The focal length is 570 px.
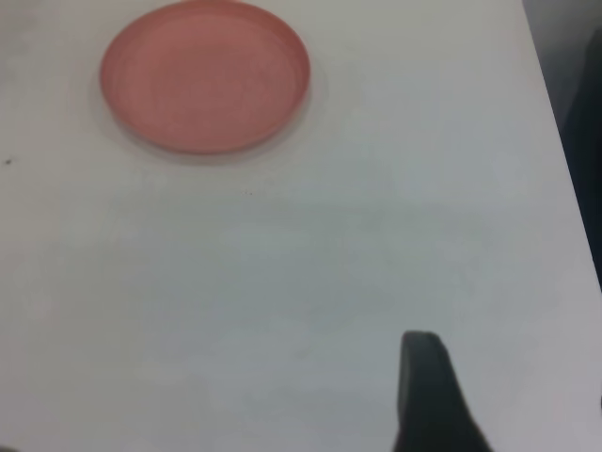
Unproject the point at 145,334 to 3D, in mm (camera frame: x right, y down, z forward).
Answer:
(-117, 81, 445)

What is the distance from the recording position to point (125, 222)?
0.494m

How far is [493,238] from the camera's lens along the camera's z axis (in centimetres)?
50.0

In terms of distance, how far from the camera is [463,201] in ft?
1.703

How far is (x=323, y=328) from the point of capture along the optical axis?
1.489 feet

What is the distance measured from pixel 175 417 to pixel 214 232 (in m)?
0.156

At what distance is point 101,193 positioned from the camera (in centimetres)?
50.8

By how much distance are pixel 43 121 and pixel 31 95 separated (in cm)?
3.8

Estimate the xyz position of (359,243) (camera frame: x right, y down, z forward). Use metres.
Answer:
(0.055, 0.011, 0.494)

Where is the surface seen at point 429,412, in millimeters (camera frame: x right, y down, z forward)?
(21, 29, 92)

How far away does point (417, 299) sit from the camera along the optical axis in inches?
18.46

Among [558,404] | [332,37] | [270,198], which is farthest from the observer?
[332,37]

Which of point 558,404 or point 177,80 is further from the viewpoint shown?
point 177,80

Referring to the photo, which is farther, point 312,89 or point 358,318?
point 312,89

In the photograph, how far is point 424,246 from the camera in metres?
0.494

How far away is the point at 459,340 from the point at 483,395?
1.75 inches

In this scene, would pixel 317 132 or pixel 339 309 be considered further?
pixel 317 132

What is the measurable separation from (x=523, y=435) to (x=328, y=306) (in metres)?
0.169

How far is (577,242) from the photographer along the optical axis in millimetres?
501

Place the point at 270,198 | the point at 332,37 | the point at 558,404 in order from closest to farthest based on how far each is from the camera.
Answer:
1. the point at 558,404
2. the point at 270,198
3. the point at 332,37

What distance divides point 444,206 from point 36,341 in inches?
14.00

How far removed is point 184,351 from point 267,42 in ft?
1.106

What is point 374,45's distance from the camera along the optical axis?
2.018 ft
